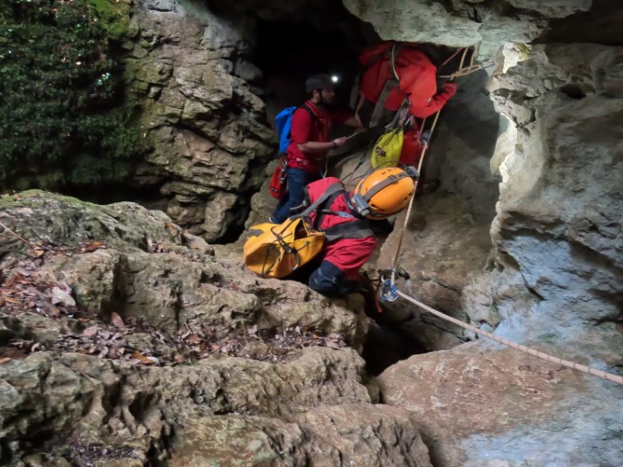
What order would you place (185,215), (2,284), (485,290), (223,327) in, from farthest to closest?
(185,215) > (485,290) > (223,327) > (2,284)

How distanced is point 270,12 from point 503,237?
5.90 meters

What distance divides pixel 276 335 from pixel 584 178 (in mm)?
3193

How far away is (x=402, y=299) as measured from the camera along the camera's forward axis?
6.97m

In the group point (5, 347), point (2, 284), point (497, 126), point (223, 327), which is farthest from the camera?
point (497, 126)

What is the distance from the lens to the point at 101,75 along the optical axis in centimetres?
722

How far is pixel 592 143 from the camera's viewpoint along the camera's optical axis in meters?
4.29

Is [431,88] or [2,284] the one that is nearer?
[2,284]

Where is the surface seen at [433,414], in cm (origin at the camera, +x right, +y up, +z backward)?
(110, -165, -433)

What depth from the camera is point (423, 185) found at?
312 inches

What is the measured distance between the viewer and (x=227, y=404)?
3.01m

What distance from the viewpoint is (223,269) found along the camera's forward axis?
197 inches

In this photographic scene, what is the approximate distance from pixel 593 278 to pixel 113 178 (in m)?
7.01

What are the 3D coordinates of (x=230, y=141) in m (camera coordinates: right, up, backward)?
(-1.51, 1.70, -8.58)

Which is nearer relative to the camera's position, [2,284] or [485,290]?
[2,284]

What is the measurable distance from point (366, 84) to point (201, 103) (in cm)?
287

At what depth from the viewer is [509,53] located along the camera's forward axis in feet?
20.6

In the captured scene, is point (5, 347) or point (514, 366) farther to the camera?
point (514, 366)

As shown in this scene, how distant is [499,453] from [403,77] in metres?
5.02

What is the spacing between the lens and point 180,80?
800 cm

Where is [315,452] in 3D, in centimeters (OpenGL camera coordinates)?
(2, -135, -289)

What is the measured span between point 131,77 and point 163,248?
4.08 m

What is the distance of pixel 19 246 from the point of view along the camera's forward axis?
11.7 feet
